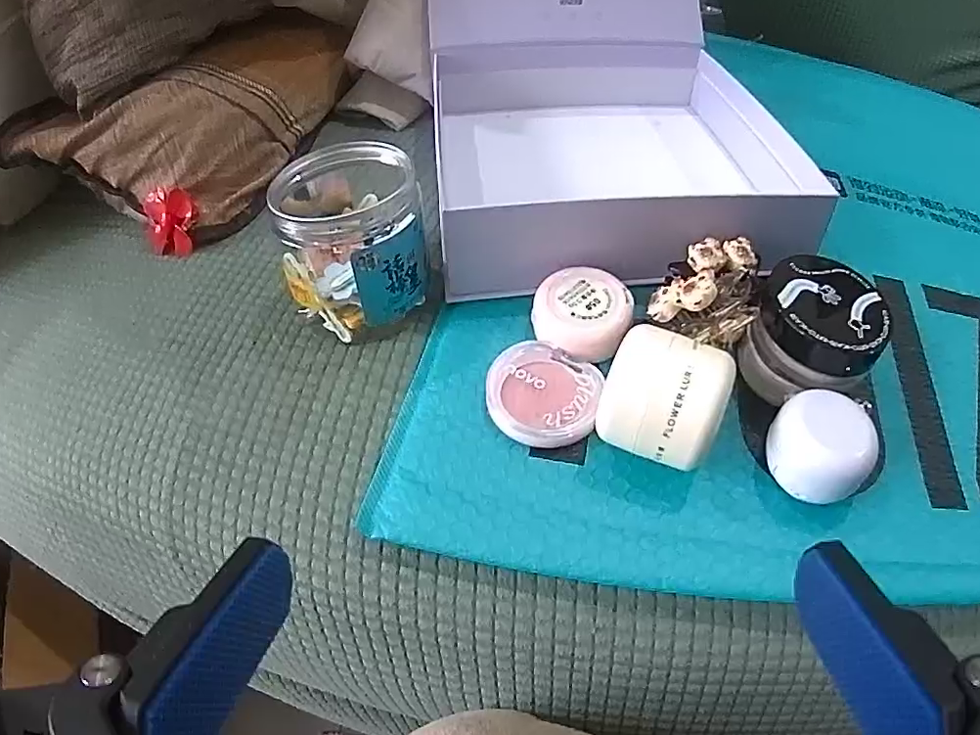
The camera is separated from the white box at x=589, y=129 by 43.0 centimetres.
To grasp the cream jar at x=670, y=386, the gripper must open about 4.6 centimetres.
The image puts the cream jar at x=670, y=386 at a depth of 22.1 centimetres.
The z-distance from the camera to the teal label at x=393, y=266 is 27.5 centimetres.
